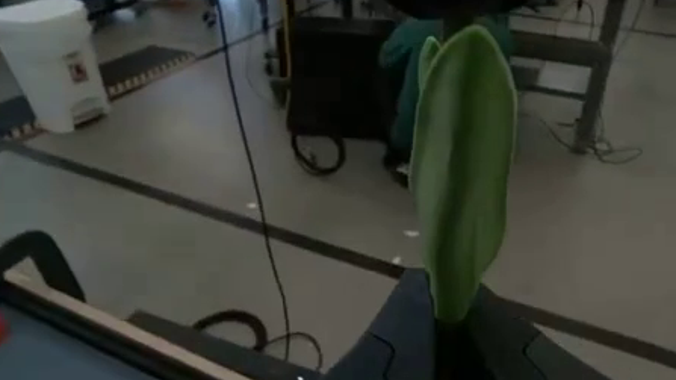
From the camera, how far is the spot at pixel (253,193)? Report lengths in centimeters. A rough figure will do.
Close to 233 cm.
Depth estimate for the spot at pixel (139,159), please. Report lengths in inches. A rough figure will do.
Close to 104 in.
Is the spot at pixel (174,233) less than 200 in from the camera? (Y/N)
Y
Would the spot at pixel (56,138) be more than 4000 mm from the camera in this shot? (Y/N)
N
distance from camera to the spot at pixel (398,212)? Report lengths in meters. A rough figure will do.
Estimated at 2.13 m.
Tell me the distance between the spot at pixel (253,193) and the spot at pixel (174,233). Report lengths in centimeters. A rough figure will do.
roughly 39 cm
